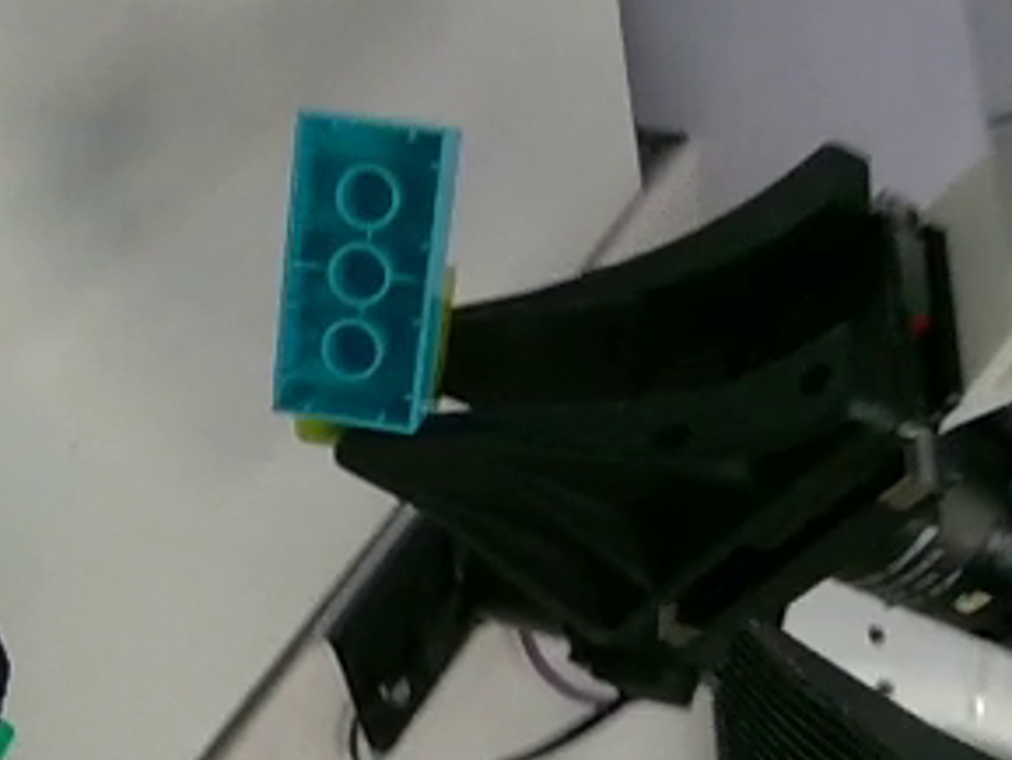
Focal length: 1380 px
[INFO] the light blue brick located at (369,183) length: 64mm
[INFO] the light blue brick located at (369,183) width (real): 34mm
